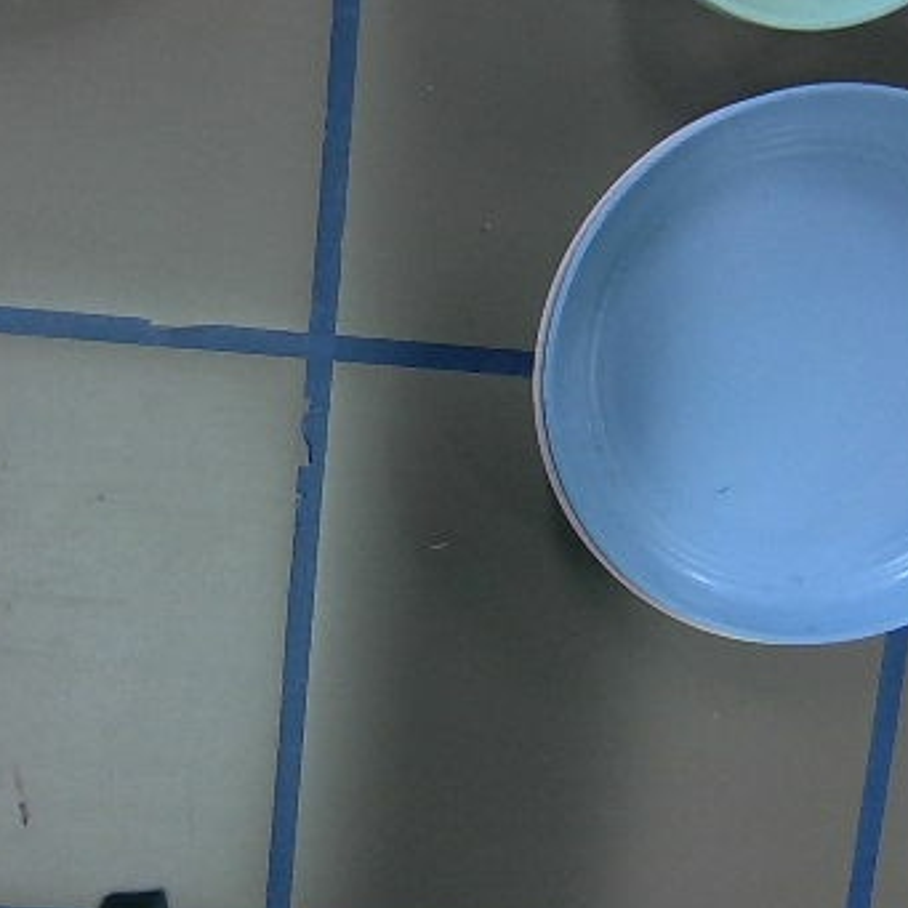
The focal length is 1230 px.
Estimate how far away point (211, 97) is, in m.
0.457
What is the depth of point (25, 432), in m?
0.472
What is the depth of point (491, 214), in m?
0.470
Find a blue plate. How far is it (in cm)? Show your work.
Pixel: (824, 334)
Opposite edges: (820, 86), (820, 640)
Size in the image = 640 - 86 = 554 px
Physical size ≈ 20.5 cm
Depth = focal length · physical size / size in the image = 1230 · 20.5 / 554 = 45.5 cm
